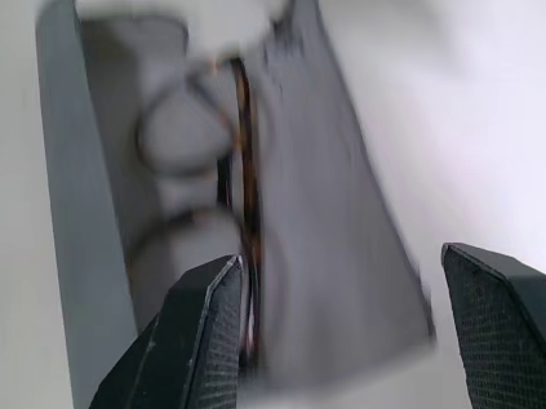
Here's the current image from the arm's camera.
Need the closer of the point at (x=150, y=96) and the point at (x=168, y=339) to the camera.
=> The point at (x=168, y=339)
Camera distance of the point at (x=236, y=223), in cm? A rough figure will do.
=> 20 cm
What is the depth value of the point at (x=156, y=328), in cm? A rough figure will do.
=> 7 cm
What's the camera's distance to the point at (x=510, y=298), in cm? A rough figure will do.
=> 7 cm
